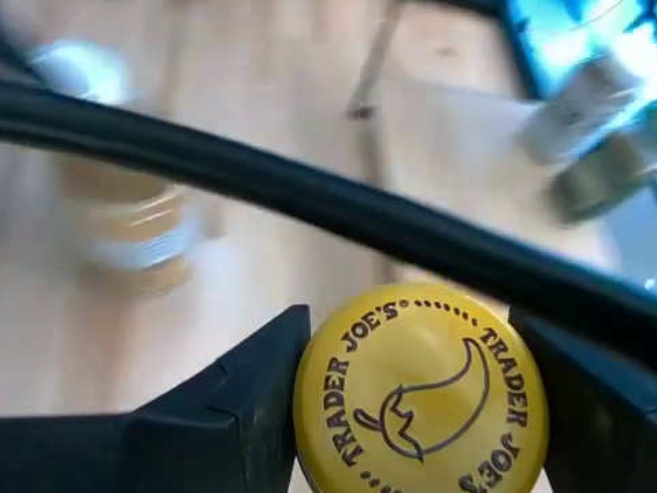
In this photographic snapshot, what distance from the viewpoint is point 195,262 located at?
307 millimetres

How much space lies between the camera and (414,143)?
346 millimetres

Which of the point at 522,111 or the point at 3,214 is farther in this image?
the point at 522,111

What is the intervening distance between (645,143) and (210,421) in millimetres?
325

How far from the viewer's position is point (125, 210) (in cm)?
19.5

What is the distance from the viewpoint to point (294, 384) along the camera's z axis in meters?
0.085

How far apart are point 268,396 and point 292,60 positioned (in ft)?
1.315

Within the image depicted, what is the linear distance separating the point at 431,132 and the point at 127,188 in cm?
24.2

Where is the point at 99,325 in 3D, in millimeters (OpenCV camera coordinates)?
(-136, 47, 275)

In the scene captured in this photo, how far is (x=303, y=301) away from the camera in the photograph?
312 mm

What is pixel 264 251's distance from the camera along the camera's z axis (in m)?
0.323

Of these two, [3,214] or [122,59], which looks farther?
[122,59]

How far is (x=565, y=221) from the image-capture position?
0.339 m

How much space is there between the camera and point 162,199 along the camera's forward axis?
0.655ft

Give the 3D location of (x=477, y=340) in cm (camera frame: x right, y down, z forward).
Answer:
(2.8, 1.7, 8.0)

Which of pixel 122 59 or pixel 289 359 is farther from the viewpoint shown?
pixel 122 59

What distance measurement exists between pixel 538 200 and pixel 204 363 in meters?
0.280

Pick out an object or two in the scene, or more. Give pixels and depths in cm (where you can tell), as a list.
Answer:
- black wire (334, 206)
- yellow-lidded jar (422, 399): 7.6 cm
